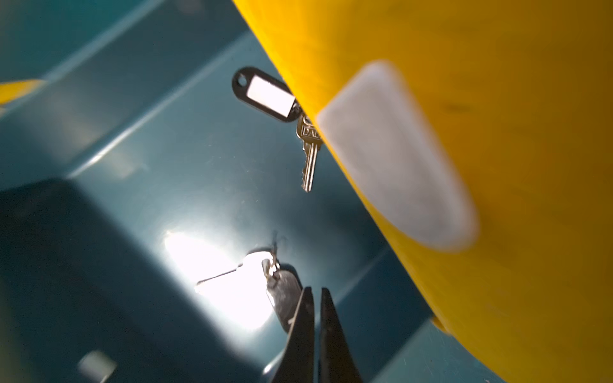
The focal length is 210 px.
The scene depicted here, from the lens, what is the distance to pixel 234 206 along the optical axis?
14.1cm

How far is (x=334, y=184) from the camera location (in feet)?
0.520

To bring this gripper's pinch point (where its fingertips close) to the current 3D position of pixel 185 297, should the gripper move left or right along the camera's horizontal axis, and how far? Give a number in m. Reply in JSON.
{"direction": "left", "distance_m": 0.075}

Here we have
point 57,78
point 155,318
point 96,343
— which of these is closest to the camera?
point 57,78

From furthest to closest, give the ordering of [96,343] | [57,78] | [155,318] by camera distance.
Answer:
[155,318], [96,343], [57,78]

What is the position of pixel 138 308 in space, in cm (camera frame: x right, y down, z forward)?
(-9.9, 6.9, 12.8)

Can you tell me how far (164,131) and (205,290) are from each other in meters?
0.096

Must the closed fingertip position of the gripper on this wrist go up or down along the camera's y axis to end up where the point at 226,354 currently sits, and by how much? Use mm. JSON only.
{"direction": "down", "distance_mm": 54}

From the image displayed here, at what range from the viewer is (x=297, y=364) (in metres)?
0.061

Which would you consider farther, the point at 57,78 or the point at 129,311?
the point at 129,311

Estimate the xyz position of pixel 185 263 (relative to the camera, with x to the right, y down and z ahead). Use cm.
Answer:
(-7.5, 4.6, 13.4)

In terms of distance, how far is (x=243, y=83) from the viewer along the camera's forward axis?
0.448 feet

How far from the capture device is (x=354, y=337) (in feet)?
0.422

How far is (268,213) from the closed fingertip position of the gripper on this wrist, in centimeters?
6.6

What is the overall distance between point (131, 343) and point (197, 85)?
0.474 feet

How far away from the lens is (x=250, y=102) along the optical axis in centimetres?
13.8

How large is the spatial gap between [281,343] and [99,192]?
0.145 metres

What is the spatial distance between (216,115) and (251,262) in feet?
0.302

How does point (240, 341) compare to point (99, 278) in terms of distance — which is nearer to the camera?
point (99, 278)

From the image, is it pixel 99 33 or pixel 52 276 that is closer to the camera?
pixel 99 33

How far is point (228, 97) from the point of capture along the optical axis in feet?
0.451

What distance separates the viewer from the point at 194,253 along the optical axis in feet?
0.445

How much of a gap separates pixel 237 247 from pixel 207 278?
0.026 meters

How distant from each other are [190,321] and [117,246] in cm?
6.1

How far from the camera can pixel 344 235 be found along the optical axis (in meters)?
0.161

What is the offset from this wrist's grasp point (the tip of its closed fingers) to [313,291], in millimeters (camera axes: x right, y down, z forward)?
(6, 22, 60)

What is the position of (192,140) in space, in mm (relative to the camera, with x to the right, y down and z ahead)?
(-70, -26, 133)
